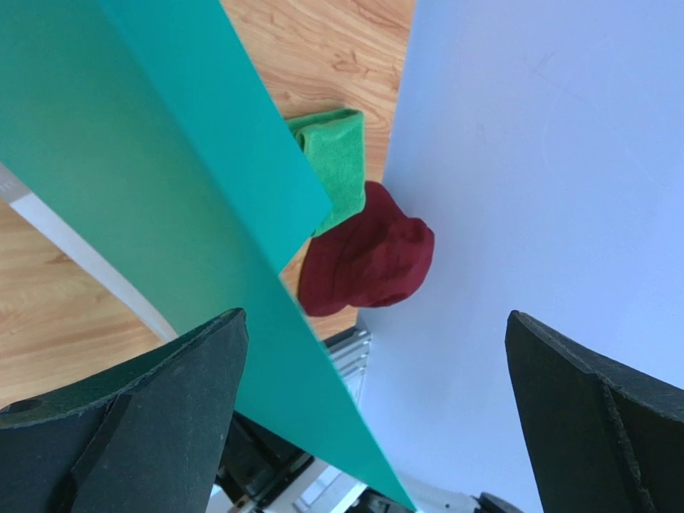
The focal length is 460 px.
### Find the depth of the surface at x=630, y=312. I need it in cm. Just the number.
67.1

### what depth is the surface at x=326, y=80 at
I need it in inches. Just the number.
23.7

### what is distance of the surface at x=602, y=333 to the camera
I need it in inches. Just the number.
27.5

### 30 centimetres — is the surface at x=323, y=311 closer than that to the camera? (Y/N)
N

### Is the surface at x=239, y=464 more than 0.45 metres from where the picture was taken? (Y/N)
N

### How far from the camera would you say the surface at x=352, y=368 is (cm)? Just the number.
89.7

